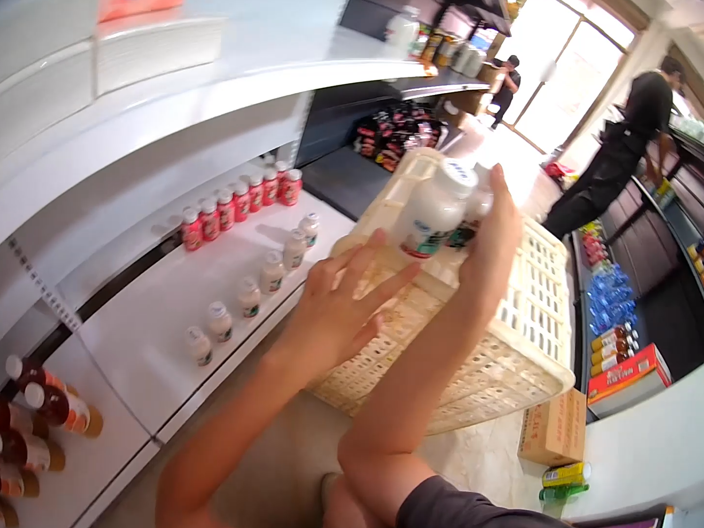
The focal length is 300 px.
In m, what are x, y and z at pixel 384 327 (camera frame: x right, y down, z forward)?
(0.046, 0.091, 0.422)

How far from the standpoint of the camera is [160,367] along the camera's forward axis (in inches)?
21.49

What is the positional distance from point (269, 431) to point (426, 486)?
1.965 feet

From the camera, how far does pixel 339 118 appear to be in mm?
1099

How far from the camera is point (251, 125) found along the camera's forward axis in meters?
0.728

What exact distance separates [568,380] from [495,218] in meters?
0.277

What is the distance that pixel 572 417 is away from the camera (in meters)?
0.805

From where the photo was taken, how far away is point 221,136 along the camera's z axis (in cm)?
66.8

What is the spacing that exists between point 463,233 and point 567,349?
0.266 metres

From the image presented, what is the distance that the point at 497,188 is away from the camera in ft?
0.871

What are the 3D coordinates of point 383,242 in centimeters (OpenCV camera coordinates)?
(3.4, -2.3, 32.4)

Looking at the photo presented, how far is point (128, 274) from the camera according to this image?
64.1cm

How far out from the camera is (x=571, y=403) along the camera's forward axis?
0.844m

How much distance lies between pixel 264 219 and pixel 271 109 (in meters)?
0.346

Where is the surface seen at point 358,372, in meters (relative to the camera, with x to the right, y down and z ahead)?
(0.014, 0.211, 0.559)

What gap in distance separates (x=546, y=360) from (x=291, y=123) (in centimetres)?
88.0

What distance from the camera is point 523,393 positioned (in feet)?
1.259

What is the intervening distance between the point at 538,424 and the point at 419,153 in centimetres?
99.3
